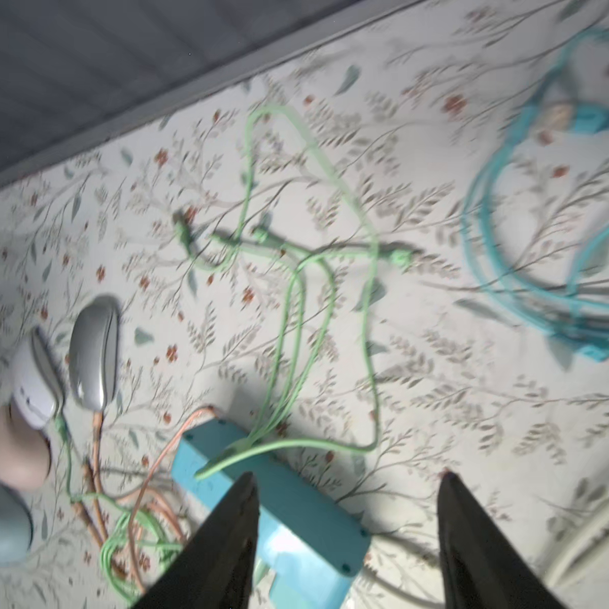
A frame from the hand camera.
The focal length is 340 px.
Query: Work out where to send the fingers, relative to themselves, to reach the teal plastic charger cube near (313,542).
Result: Left by 26mm, down by 147mm and forward by 72mm
